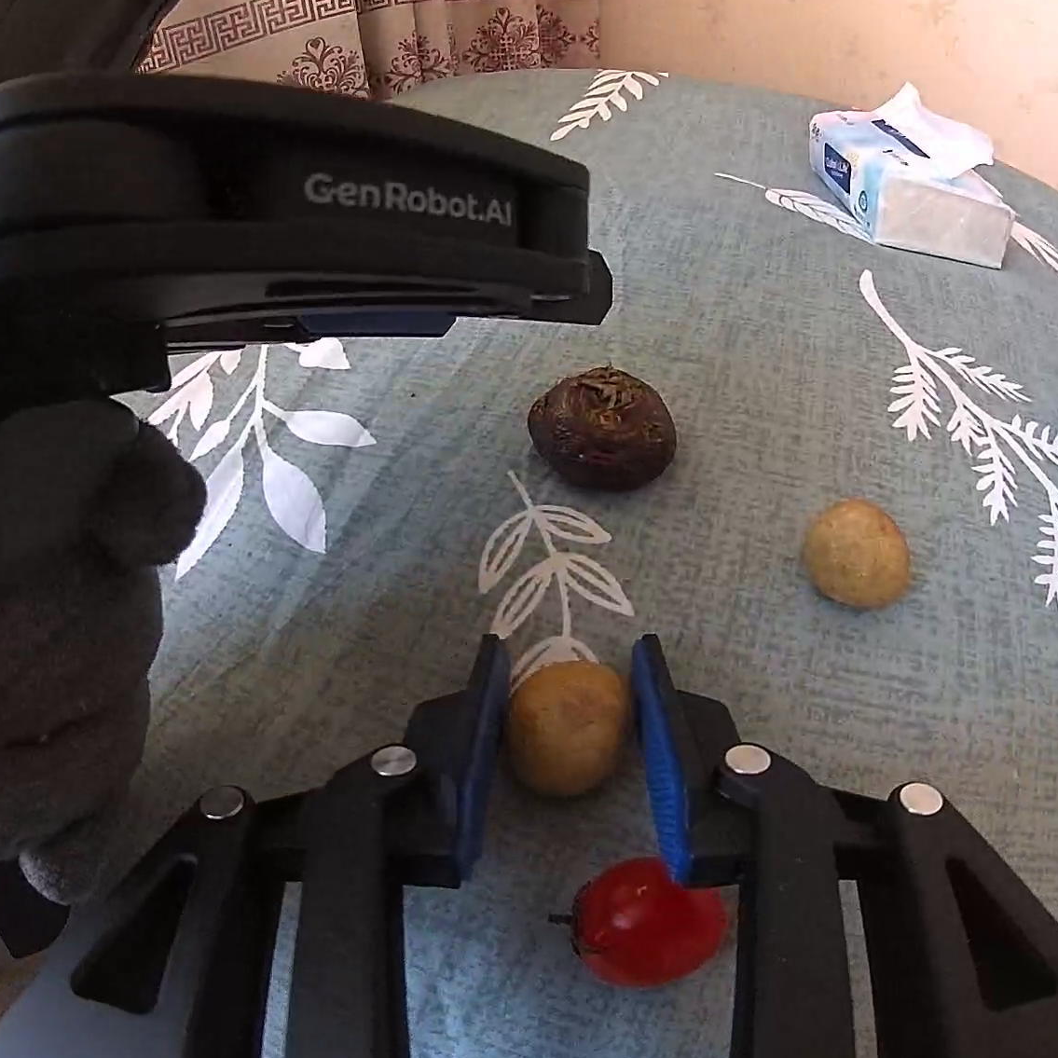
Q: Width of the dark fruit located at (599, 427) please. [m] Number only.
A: 0.036
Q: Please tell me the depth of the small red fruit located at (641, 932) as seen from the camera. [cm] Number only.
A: 7.6
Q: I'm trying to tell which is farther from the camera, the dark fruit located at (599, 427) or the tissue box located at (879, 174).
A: tissue box
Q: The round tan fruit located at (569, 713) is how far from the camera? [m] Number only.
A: 0.104
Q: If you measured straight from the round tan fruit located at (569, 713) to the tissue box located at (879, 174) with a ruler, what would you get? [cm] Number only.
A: 28.5
